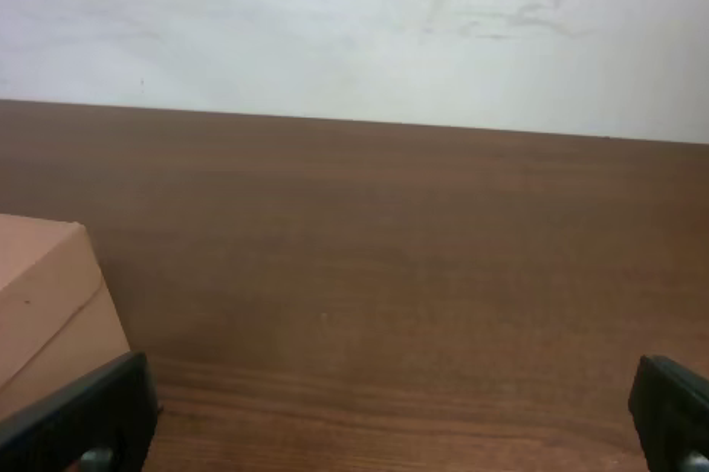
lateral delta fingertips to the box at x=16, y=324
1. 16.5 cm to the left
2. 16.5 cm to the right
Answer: 1.
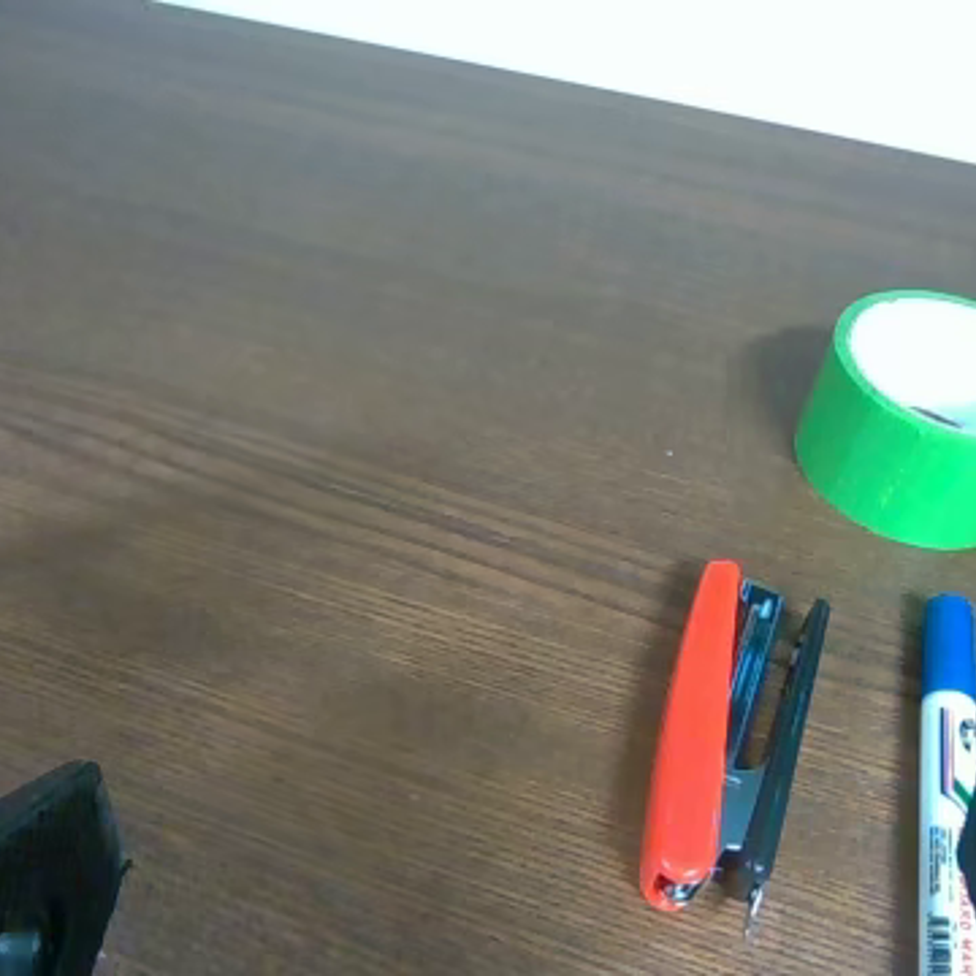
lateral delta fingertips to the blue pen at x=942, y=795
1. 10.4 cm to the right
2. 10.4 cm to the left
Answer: 1.
